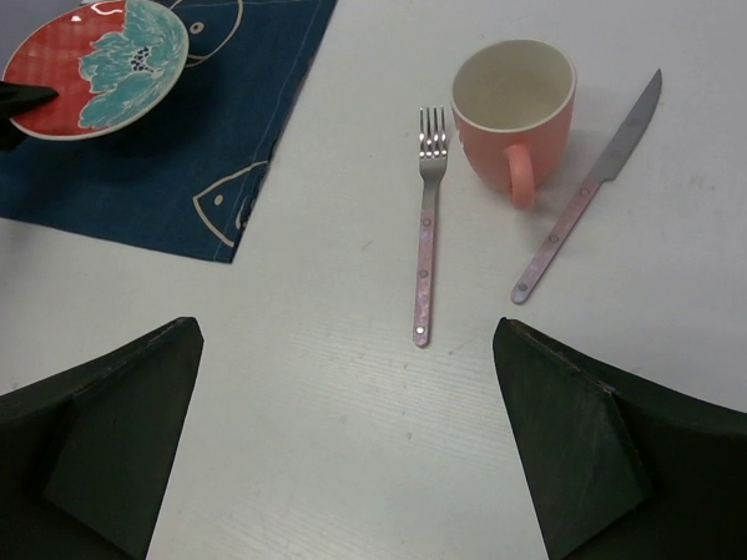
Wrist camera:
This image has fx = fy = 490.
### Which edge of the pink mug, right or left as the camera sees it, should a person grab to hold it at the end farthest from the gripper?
right

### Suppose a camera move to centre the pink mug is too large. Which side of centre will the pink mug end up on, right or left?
left

